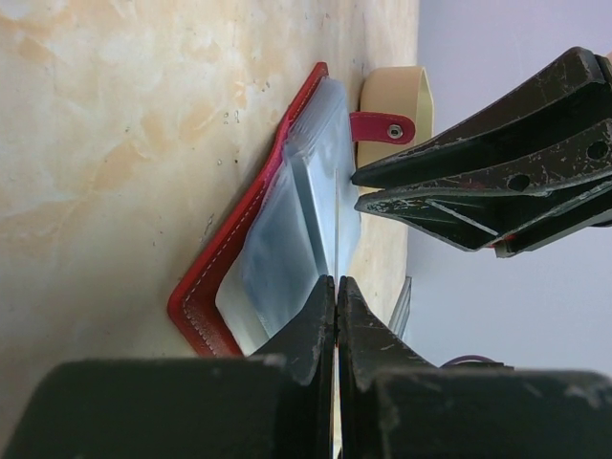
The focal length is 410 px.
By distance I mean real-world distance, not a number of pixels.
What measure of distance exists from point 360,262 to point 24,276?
0.29 m

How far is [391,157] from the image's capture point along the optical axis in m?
0.22

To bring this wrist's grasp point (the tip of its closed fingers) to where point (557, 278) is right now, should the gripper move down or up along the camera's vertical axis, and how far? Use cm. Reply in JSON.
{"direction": "down", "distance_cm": 6.8}

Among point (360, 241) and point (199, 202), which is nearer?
point (199, 202)

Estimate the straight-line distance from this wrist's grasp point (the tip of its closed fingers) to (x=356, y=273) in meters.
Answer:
0.20

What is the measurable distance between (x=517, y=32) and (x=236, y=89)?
0.67 m

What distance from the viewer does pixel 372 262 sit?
1.338 feet

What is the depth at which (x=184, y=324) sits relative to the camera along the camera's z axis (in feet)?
0.41

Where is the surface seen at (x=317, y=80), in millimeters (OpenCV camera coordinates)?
(6, -76, 210)

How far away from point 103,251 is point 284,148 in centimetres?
9.1

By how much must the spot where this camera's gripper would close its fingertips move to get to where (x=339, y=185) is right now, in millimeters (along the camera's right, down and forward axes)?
(6, -41, 60)

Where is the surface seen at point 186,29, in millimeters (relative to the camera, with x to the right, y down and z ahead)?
(-33, -56, 117)

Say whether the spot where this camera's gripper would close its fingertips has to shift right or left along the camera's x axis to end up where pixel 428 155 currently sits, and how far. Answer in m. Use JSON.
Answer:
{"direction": "right", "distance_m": 0.052}

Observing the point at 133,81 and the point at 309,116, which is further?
the point at 309,116

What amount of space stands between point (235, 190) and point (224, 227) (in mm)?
17

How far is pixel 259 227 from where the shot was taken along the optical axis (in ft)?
0.47

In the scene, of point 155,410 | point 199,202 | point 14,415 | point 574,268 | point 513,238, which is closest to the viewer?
point 155,410

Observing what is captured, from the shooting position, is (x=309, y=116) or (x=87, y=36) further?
(x=309, y=116)

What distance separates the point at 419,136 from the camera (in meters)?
0.41

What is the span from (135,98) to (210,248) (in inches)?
1.98

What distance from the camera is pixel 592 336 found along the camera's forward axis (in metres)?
0.70

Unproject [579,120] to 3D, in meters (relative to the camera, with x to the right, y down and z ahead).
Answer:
(0.126, -0.050, 0.179)

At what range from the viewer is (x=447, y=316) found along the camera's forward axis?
0.79 metres

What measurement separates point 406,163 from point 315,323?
0.456 ft

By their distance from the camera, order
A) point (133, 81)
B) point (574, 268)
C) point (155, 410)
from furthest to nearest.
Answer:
point (574, 268) > point (133, 81) > point (155, 410)

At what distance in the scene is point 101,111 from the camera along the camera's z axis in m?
0.09

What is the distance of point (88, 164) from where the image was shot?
9.1 cm
